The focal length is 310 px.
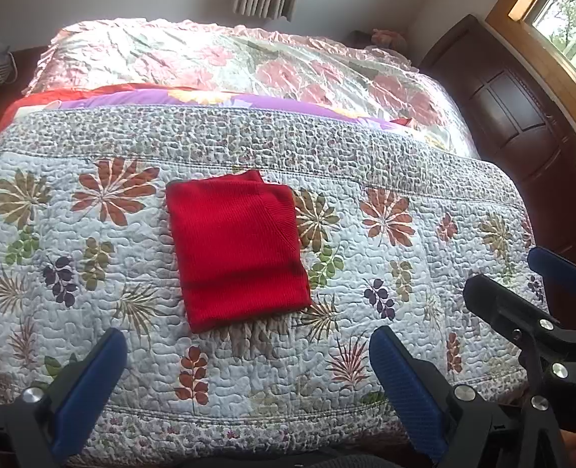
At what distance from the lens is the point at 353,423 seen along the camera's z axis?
506 mm

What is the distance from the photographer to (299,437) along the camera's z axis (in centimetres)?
46.9

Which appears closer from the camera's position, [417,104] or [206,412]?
[206,412]

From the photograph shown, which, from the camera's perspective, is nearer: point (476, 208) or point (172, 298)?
point (172, 298)

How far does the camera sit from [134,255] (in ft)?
1.608

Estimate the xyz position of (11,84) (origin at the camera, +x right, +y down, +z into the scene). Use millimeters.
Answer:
(-1892, -1104, 1313)

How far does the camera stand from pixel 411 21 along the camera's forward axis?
5.715 feet

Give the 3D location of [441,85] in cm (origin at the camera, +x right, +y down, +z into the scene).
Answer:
(85.5, -79.6, 138.4)

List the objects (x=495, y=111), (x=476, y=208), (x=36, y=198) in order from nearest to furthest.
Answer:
(x=36, y=198)
(x=476, y=208)
(x=495, y=111)

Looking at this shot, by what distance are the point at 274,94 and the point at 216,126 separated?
57.7 cm

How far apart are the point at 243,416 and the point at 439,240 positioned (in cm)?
60.8

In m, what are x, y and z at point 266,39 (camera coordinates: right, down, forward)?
(-0.077, -0.939, 1.276)

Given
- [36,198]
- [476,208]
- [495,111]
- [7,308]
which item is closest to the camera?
[7,308]

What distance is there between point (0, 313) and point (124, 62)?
3.493 feet

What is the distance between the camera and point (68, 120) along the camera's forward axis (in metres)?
0.557

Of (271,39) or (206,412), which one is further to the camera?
(271,39)

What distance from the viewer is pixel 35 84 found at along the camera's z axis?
825mm

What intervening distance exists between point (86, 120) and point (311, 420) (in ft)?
2.601

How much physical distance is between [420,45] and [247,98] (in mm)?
1731

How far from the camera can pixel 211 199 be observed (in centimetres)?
56.3

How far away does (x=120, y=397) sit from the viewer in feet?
1.321

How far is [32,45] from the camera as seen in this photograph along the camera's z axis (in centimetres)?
130.4

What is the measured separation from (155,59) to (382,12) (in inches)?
63.64
